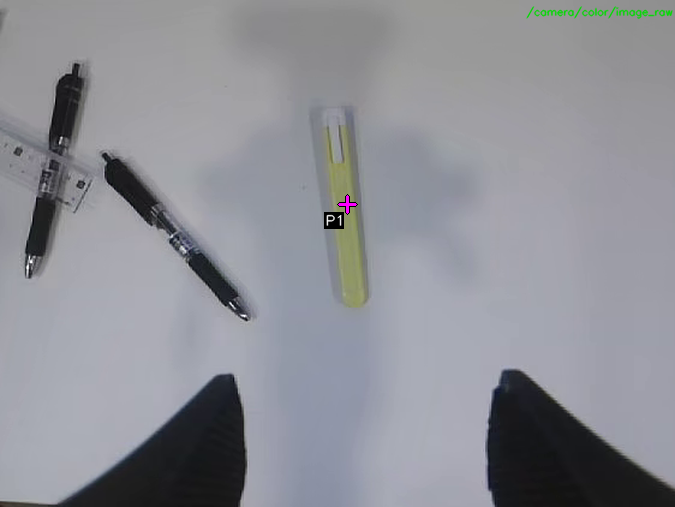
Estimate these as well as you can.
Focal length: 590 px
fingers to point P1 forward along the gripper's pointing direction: 25.7 cm
